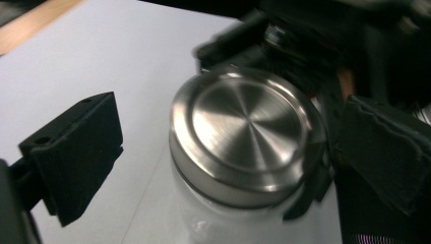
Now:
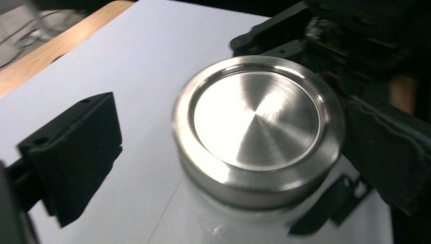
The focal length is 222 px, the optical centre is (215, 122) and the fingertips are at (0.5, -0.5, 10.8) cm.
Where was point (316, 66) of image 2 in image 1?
[277, 68]
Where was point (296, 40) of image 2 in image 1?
[256, 45]
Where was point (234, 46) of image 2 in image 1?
[200, 55]
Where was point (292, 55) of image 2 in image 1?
[256, 60]
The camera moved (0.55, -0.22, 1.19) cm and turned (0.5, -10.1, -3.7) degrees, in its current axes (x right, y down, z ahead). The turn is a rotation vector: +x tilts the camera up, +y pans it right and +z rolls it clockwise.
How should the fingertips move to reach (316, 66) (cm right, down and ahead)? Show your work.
Match in image 1: (277, 68)
Lens distortion: small
With the camera's turn undone = (277, 68) rotated by (-0.5, 10.1, 3.7) degrees = (325, 72)
Shift in x = 325 - 316 = 9 px, too small to triangulate
Depth: about 12.4 cm
Right of the camera = (x - centre x) * depth / focal length = (316 - 215) * 12.4 / 222 = 5.6 cm
Down from the camera = (y - centre y) * depth / focal length = (66 - 122) * 12.4 / 222 = -3.1 cm
From the fingertips = (right, down, depth) - fingertips = (5.6, -3.1, 12.4) - (0.5, -0.5, 10.8) = (5.1, -2.6, 1.6) cm
Would closing now pinch that exact spot? no
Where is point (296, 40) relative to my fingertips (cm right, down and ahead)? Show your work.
Match in image 1: (256, 45)
Lens distortion: small
With the camera's turn undone = (256, 45) rotated by (-0.5, 10.1, 3.7) degrees = (303, 47)
Shift in x = 303 - 296 = 7 px, too small to triangulate
Depth: about 13.0 cm
Right of the camera = (x - centre x) * depth / focal length = (296 - 215) * 13.0 / 222 = 4.7 cm
Down from the camera = (y - centre y) * depth / focal length = (40 - 122) * 13.0 / 222 = -4.8 cm
From the fingertips = (right, down, depth) - fingertips = (4.7, -4.8, 13.0) - (0.5, -0.5, 10.8) = (4.2, -4.3, 2.2) cm
Would closing now pinch that exact spot? no
